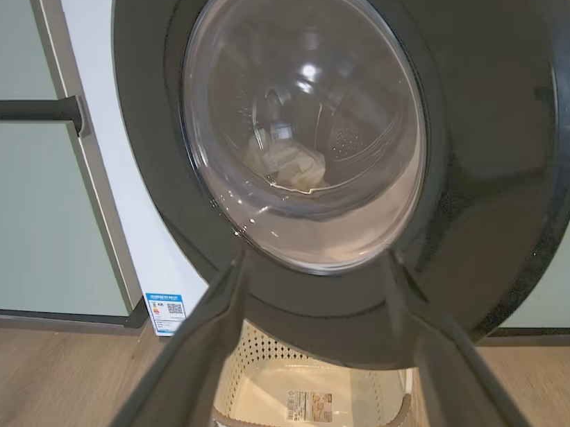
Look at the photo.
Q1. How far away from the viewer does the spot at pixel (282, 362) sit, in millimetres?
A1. 668 millimetres from the camera.

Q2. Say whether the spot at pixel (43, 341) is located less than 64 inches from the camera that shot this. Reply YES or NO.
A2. YES

